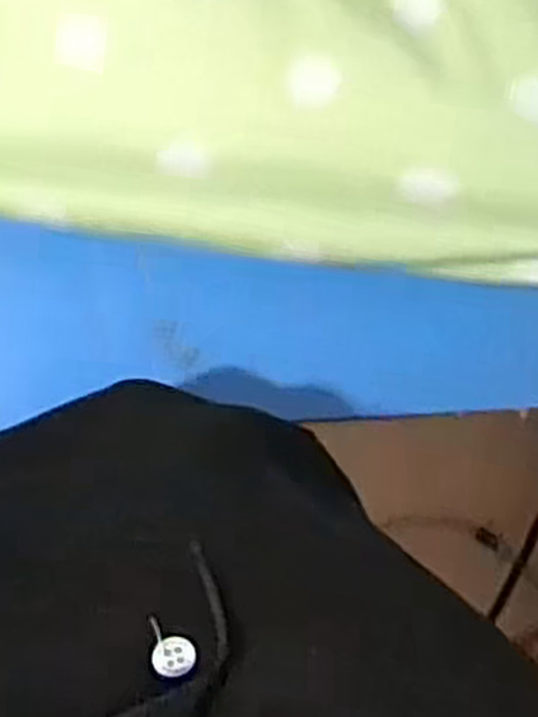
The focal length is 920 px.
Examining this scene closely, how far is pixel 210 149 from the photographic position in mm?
509

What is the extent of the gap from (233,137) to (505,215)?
6.19 inches

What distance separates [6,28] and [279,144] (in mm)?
165

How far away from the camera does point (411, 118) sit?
0.540 m

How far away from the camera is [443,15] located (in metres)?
0.562

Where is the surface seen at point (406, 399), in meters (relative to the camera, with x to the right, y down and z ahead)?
(0.085, 0.024, 0.615)

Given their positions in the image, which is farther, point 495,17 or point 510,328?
point 510,328

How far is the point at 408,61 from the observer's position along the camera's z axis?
546mm

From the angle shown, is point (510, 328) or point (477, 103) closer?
point (477, 103)

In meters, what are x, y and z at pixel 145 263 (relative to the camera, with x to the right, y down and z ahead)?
(-0.080, -0.062, 0.585)

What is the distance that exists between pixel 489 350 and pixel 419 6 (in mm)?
223

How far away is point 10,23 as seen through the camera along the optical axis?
19.04 inches

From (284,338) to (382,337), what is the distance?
6.3cm

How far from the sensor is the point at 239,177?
51.2cm

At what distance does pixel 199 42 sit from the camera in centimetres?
51.1

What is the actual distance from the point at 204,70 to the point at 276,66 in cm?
4.3

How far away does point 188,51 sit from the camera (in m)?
0.509

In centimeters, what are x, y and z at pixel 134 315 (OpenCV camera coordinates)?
(-8.7, -2.8, 58.5)

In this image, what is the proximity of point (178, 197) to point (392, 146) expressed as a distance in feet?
0.426

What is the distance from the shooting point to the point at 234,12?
0.519 meters
